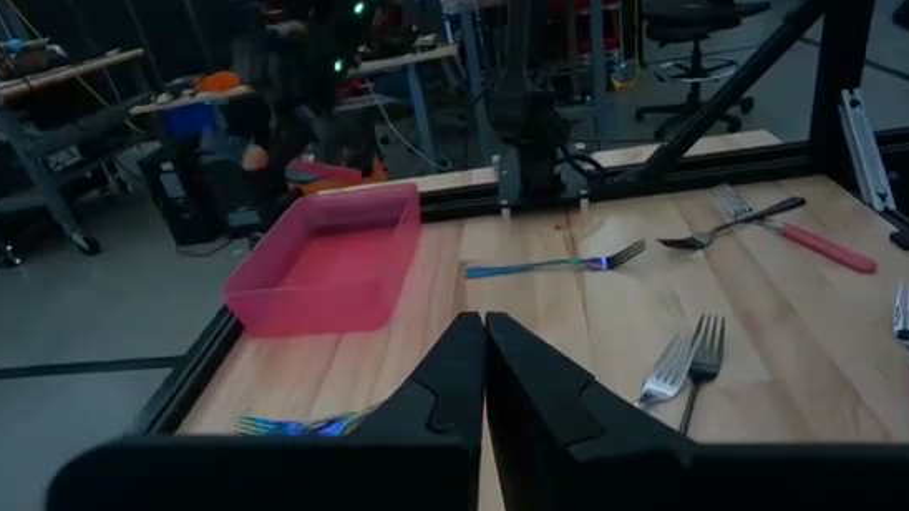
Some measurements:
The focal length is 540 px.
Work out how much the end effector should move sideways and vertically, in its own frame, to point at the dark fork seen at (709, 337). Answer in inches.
right by 8.6 in, down by 6.9 in

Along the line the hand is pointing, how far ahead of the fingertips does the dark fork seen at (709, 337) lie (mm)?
313 mm

